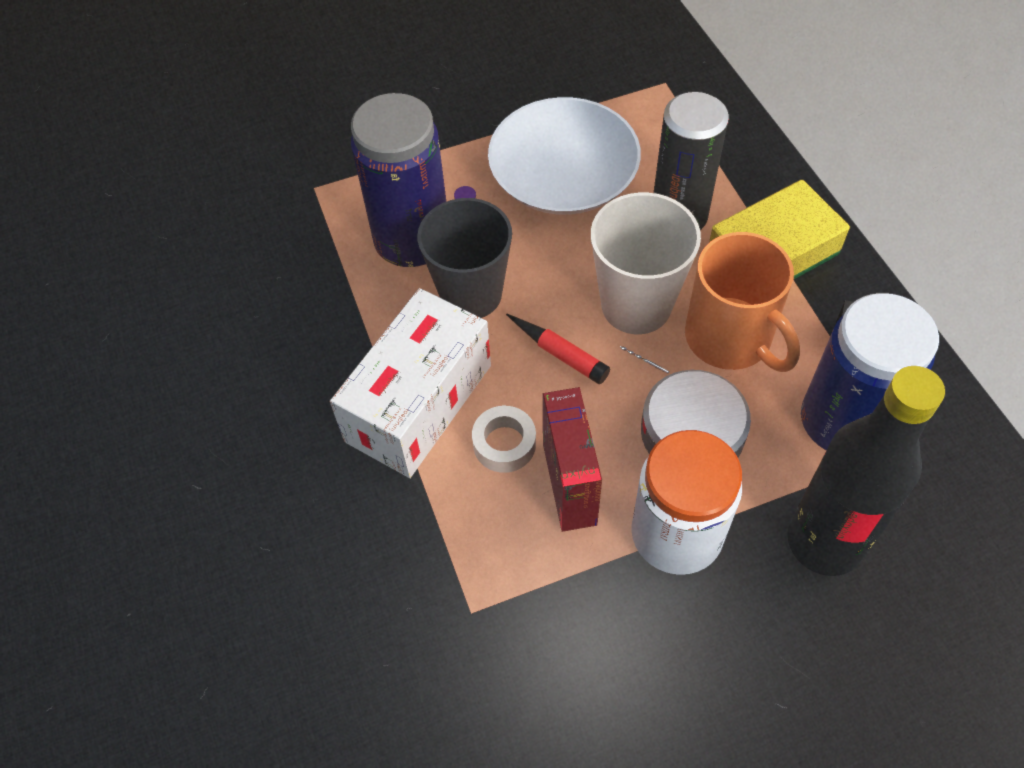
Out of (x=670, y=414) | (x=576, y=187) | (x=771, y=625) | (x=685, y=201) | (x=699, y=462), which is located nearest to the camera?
(x=699, y=462)

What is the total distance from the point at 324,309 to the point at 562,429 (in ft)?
0.925

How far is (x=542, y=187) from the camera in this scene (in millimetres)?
989

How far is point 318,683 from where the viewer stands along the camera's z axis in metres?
0.759

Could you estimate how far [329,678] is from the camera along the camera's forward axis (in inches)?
29.93

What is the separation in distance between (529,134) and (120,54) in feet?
1.504

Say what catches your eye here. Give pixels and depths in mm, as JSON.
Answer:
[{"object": "jar", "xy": [397, 172], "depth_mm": 835}, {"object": "cup", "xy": [467, 246], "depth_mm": 919}]

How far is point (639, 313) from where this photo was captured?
2.850ft

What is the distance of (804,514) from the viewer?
0.754 meters

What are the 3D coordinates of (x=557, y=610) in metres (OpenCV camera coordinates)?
(0.034, 0.170, 0.781)

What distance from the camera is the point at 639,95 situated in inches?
41.45

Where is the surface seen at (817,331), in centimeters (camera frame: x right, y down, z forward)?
(26.5, -4.6, 90.2)

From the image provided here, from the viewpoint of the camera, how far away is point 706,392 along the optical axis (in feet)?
2.734

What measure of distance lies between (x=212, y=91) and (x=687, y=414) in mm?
609

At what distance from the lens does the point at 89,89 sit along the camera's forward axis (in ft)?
3.546

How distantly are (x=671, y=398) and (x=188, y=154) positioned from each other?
1.789 feet

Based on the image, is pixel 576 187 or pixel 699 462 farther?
pixel 576 187

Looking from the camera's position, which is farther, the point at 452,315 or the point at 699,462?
the point at 452,315
